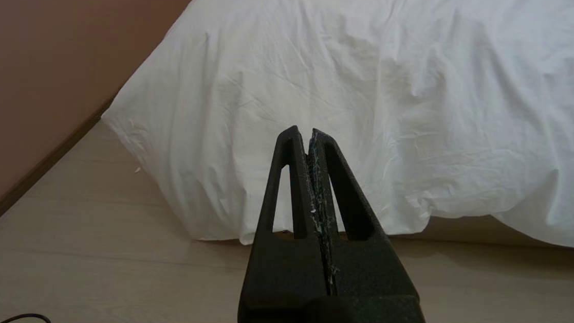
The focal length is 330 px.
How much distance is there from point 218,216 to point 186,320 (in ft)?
0.837

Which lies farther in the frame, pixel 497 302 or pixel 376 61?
pixel 497 302

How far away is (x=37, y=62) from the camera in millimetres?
1126

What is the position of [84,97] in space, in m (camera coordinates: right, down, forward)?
(-0.845, -0.265, 1.361)

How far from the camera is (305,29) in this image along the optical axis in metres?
0.561

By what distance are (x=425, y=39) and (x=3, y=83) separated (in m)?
1.207

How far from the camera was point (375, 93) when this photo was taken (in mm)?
545

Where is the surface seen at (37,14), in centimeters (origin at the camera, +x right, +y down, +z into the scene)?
(-86.2, -50.6, 111.5)

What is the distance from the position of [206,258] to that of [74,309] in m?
0.320

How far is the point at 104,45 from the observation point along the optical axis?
57.48 inches

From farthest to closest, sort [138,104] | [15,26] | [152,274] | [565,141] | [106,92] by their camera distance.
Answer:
1. [106,92]
2. [15,26]
3. [152,274]
4. [138,104]
5. [565,141]

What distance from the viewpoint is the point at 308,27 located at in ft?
1.839

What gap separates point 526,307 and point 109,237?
3.510 ft

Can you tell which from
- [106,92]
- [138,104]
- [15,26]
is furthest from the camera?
[106,92]

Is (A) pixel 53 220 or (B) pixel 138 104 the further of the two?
(A) pixel 53 220

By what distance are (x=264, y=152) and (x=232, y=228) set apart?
0.209 metres

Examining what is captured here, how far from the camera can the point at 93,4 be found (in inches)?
54.31

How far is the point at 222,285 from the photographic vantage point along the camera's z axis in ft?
2.680

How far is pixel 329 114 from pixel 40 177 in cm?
113.0

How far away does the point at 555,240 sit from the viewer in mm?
606

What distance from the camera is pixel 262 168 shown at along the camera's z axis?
23.07 inches

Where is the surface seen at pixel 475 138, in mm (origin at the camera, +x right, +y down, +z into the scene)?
(292, -36, 514)

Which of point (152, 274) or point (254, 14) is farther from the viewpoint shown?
point (152, 274)
